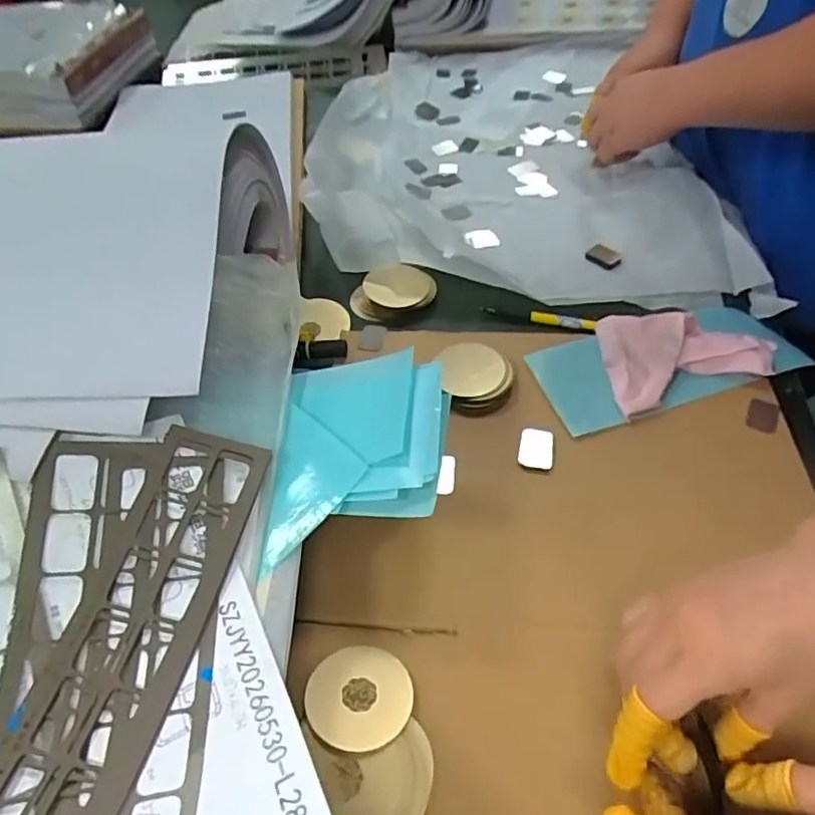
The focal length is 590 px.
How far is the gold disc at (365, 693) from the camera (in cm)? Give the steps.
Edge pixels: (303, 698), (414, 698)
Real size ≈ 6.4 cm
Size in the image = 414 - 303 = 111 px
Depth = focal length · real size / size in the image = 590 · 6.4 / 111 = 34.0 cm
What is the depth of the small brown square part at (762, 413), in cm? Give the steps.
Edge pixels: (746, 411), (778, 420)
Real size ≈ 2.6 cm
Size in the image = √((778 - 746)² + (420 - 411)²) = 33 px
Depth = focal length · real size / size in the image = 590 · 2.6 / 33 = 46.5 cm
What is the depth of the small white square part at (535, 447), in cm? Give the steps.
Edge pixels: (535, 428), (535, 470)
Real size ≈ 3.2 cm
Size in the image = 470 - 428 = 42 px
Depth = focal length · real size / size in the image = 590 · 3.2 / 42 = 45.0 cm
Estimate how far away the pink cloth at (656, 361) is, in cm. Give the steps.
Edge pixels: (612, 394), (774, 344)
Real size ≈ 14.0 cm
Size in the image = √((774 - 612)² + (394 - 344)²) = 170 px
Depth = focal length · real size / size in the image = 590 · 14.0 / 170 = 48.6 cm
